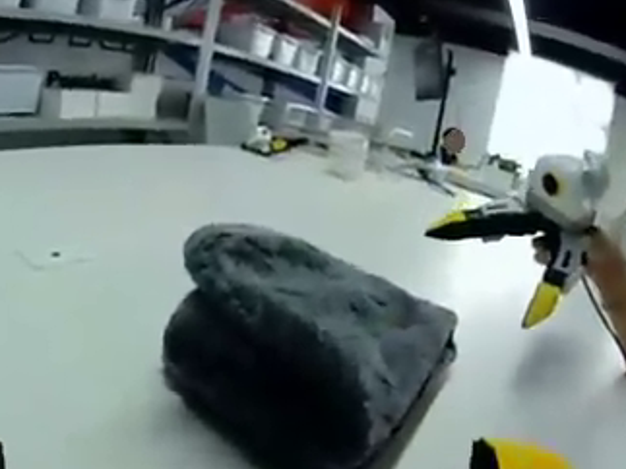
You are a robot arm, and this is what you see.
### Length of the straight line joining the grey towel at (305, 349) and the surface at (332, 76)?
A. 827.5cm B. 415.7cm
B

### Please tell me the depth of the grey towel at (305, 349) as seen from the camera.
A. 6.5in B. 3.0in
A

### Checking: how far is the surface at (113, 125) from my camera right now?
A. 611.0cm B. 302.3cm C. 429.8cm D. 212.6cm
D

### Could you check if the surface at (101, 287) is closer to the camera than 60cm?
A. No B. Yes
B

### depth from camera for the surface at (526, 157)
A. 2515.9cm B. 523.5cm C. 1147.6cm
B

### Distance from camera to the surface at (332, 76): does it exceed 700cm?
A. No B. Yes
A

